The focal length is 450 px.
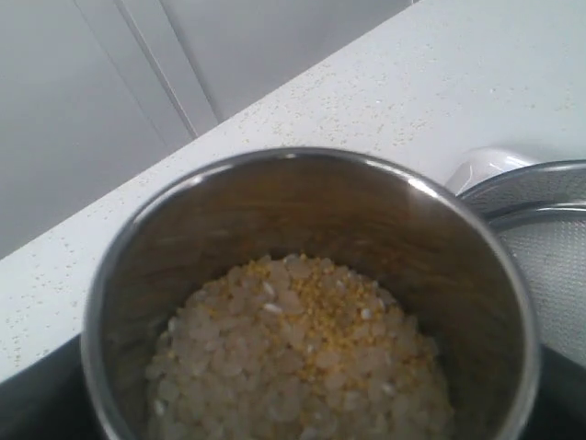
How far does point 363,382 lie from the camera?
0.250 ft

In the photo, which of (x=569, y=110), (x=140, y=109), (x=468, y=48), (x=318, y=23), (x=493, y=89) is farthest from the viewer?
(x=318, y=23)

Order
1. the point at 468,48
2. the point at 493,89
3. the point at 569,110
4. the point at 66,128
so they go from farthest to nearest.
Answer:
the point at 66,128 → the point at 468,48 → the point at 493,89 → the point at 569,110

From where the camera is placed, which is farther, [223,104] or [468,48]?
[223,104]

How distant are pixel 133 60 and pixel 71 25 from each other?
11.2cm

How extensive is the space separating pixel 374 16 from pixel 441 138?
63.6cm

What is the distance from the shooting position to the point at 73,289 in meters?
0.370

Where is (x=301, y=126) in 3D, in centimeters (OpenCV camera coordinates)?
(0.8, -8.7, 41.9)

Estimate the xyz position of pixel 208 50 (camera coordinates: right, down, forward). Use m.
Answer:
(-0.159, -0.319, 0.842)

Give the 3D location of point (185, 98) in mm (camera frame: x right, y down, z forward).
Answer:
(-210, -239, 878)

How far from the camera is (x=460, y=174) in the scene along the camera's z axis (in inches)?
13.02

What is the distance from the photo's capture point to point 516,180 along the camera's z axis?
0.275 metres

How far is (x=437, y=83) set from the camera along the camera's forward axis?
0.410 metres

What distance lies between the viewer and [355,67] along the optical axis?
450 millimetres

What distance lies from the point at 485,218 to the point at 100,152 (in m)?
0.735

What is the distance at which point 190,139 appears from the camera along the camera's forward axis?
941 mm

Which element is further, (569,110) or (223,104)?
(223,104)

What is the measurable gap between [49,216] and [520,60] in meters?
0.807

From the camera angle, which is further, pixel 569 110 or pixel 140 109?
pixel 140 109

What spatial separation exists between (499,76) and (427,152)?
10.6 centimetres

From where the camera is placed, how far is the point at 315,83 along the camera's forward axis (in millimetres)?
451

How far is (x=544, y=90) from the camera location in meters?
0.376

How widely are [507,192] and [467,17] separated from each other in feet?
0.849
